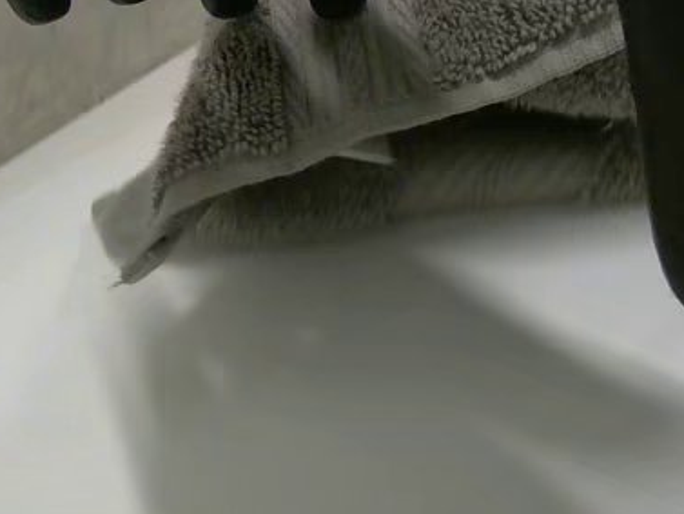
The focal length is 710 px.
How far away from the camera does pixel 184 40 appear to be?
60.9cm

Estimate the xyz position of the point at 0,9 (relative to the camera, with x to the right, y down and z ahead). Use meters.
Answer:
(-0.267, -0.193, 0.541)

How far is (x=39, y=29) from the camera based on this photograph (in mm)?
558

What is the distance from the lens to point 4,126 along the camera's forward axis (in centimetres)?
57.0

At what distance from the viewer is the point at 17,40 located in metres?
0.554

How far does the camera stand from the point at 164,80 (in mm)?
557

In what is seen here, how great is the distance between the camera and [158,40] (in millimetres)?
601

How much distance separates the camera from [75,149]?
1.637 feet

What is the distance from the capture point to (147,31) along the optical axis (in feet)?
1.949

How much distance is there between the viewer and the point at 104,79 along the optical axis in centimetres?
59.2
